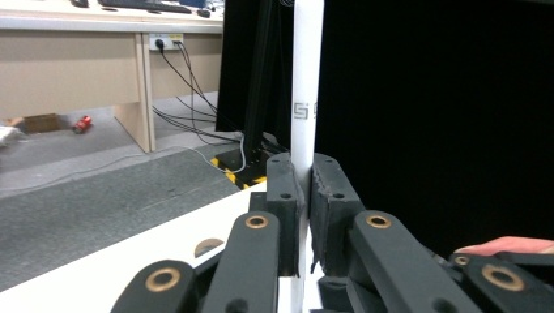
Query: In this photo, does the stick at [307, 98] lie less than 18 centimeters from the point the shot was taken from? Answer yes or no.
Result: yes
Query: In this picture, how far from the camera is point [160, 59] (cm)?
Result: 142.5 centimeters
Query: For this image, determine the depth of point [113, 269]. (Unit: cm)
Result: 35.3 centimeters
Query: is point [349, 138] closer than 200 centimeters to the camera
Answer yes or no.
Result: yes
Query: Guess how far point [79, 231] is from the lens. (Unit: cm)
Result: 113.8 centimeters
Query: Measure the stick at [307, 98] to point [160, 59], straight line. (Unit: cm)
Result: 154.1 centimeters
